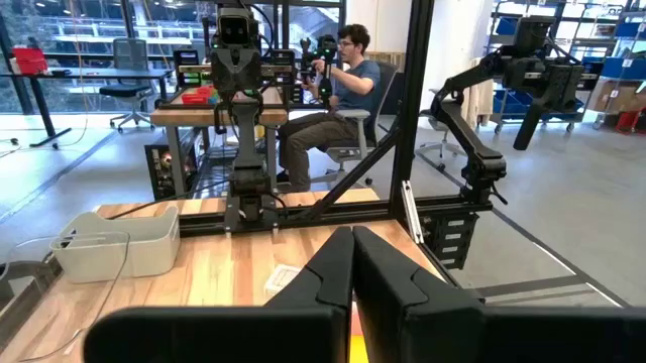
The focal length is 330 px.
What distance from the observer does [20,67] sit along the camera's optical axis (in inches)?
122.89

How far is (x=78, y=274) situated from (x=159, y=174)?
6.348 ft

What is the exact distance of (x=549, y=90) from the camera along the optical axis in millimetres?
647

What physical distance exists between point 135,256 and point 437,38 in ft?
13.751

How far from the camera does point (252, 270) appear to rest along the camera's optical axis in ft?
2.091

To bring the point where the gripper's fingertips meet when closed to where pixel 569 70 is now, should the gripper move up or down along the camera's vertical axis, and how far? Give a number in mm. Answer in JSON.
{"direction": "up", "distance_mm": 242}

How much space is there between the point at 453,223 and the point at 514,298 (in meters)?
1.210

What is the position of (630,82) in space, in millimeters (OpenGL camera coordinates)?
(4153, 1393, -4404)

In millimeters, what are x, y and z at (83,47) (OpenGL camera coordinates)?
(-2678, 1515, -3581)

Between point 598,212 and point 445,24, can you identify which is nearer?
point 598,212

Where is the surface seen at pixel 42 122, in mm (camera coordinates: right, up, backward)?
(-3404, 749, -3900)

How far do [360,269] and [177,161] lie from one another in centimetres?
209.0

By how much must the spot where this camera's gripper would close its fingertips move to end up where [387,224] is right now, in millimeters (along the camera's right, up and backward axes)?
(144, -80, -703)

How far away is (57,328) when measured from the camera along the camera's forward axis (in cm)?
49.8

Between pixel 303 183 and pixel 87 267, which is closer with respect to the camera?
pixel 87 267

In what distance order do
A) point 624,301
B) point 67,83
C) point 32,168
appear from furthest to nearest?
point 67,83 → point 32,168 → point 624,301

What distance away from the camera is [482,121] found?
3346 millimetres

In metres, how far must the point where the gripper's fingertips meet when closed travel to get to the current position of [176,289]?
0.573

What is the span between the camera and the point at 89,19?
3.498 m

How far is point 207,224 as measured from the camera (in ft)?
2.480

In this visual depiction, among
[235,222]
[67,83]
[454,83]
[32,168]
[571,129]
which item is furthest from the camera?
[571,129]

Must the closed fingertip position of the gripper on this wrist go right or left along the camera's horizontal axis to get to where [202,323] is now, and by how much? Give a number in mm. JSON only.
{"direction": "left", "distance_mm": 23}

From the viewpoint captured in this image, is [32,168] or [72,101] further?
[72,101]

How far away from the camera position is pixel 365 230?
0.333 feet

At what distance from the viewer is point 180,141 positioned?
202.1 centimetres

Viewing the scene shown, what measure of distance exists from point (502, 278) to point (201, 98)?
6.859 feet

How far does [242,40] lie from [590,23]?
5692 mm
